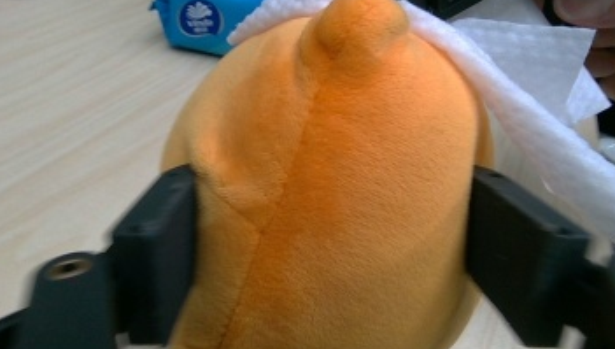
> Is the spot at pixel 205,37 or is the spot at pixel 149,14 the farther one from the camera? Reply in plain English.
The spot at pixel 149,14 is the more distant one.
> Give me the depth of the spot at pixel 153,72. Reply in plain English.
The camera is 28 centimetres from the spot at pixel 153,72.
> Quick one: depth of the spot at pixel 251,113? Reply in plain English.
The camera is 8 centimetres from the spot at pixel 251,113.
> Measure the straight-line distance from the spot at pixel 149,14 to the spot at pixel 270,139. Reply in plain English.
Around 33 centimetres.
> Please tell me the depth of the spot at pixel 70,248 as seen from the camera. Reply in plain English.
Looks like 17 centimetres.
> Range to the spot at pixel 270,139? Reply in plain English.
The camera is 8 centimetres from the spot at pixel 270,139.
> Estimate how far from the lens the spot at pixel 270,318 is. Reply in plain English.
About 7 centimetres from the camera.
> What distance is there between the spot at pixel 70,248 and the spot at pixel 251,113? Reply in plain English.
Looks like 14 centimetres.
